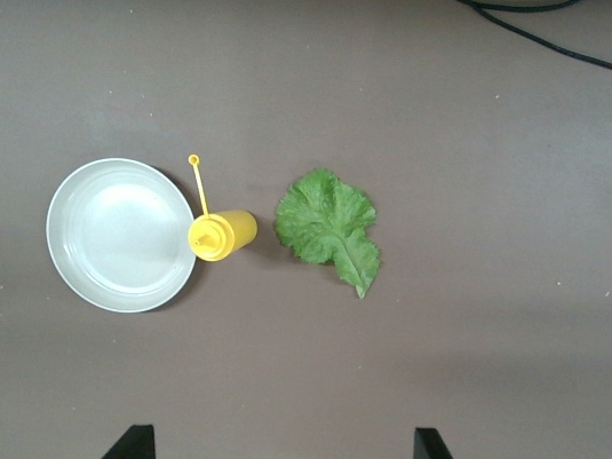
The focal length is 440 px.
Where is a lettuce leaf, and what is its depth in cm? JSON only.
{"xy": [326, 214], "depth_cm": 56.0}
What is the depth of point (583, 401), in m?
0.60
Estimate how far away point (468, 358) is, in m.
0.60
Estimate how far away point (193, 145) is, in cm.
56.7
